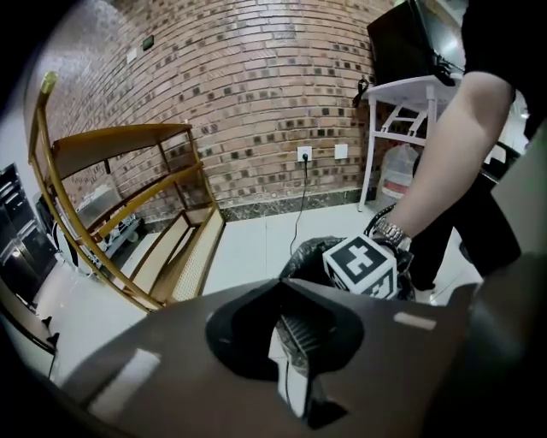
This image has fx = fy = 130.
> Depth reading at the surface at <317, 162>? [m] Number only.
0.763
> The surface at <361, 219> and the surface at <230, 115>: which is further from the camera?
surface at <361, 219>
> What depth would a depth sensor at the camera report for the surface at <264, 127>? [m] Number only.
0.634
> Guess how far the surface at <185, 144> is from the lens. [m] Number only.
0.633
